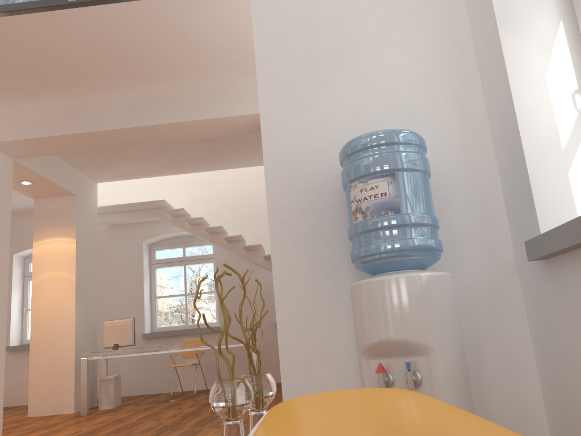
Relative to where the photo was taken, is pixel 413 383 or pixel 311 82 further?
pixel 311 82

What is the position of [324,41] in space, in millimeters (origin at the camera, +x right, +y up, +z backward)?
(176, 922, -2624)

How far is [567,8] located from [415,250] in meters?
1.34

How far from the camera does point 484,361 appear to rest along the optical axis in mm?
2217

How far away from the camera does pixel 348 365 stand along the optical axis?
225cm

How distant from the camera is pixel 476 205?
238 centimetres

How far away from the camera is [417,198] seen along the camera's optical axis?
1.98 meters

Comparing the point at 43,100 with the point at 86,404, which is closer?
the point at 43,100

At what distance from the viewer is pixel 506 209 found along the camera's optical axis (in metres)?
2.35

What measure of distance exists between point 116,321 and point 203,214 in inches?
108

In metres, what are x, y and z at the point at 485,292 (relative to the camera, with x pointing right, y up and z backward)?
(0.89, -0.34, -2.28)

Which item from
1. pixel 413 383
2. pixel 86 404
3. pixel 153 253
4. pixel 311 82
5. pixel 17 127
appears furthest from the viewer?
pixel 153 253

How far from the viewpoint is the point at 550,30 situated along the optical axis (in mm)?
2225

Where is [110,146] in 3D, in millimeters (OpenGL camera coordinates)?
(-2034, 813, -5699)

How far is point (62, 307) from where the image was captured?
6.94m

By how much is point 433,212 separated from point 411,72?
2.88 feet

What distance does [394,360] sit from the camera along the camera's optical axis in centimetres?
187

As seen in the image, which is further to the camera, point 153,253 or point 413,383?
point 153,253

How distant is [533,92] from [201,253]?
31.3 feet

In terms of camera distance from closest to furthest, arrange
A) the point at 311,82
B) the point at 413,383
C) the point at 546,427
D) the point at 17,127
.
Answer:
the point at 413,383 < the point at 546,427 < the point at 311,82 < the point at 17,127

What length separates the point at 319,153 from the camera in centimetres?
249

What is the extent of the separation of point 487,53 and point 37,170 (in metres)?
5.68

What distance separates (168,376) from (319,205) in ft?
23.0
